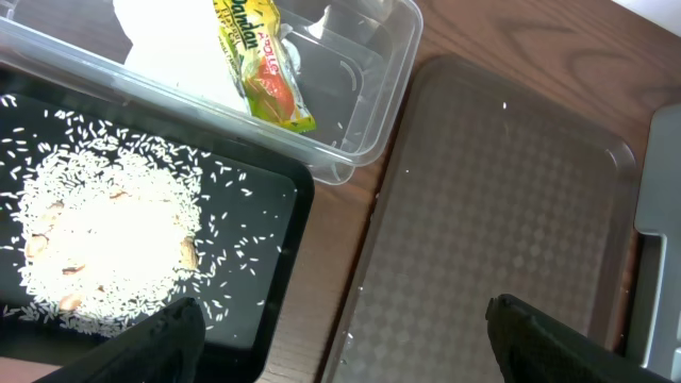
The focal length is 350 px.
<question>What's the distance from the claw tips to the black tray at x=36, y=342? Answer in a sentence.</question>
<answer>Distance is 29.7 cm.</answer>
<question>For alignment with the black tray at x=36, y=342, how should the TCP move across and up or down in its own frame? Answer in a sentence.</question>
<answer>Go 23.3 cm left and 14.5 cm down.</answer>
